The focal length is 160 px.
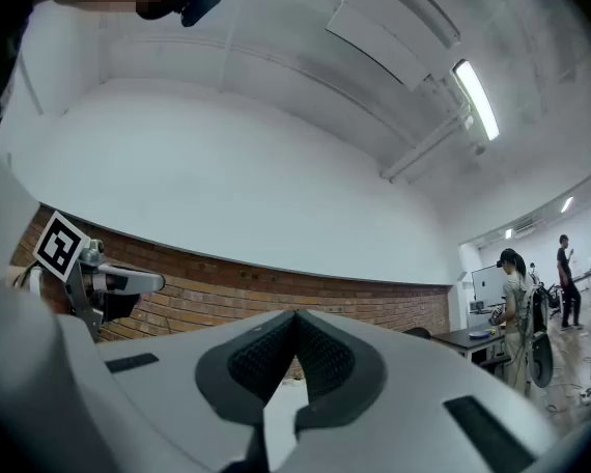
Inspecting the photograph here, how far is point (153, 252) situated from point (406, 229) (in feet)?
7.903

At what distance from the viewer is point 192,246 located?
0.747 m

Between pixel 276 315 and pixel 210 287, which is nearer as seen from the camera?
pixel 276 315

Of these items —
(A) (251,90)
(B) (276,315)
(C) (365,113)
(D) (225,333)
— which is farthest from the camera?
(C) (365,113)

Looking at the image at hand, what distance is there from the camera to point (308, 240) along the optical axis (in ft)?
3.432

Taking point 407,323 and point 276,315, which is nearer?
point 276,315

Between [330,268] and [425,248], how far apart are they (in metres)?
1.705

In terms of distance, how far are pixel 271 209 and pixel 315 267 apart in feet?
1.575

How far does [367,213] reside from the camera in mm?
1436

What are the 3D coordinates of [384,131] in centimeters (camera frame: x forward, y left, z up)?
(164.3, -116.0, 137.7)

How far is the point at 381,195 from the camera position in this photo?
1682 millimetres

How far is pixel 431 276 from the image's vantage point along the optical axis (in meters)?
1.628

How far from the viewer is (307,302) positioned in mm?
1035

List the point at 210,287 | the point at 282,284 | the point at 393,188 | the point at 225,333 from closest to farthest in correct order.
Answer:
the point at 225,333
the point at 210,287
the point at 282,284
the point at 393,188

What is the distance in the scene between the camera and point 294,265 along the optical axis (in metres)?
0.945

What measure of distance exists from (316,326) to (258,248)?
2.750ft

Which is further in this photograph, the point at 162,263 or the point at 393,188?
the point at 393,188

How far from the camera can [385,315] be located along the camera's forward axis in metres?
1.270

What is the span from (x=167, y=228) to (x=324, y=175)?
1269 millimetres

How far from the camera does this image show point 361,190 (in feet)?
5.032

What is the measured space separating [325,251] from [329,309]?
1.433 ft

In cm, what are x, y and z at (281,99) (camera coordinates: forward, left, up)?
(140.7, 16.3, 153.9)

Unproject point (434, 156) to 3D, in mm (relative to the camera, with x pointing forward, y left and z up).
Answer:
(1680, -2057, 1178)
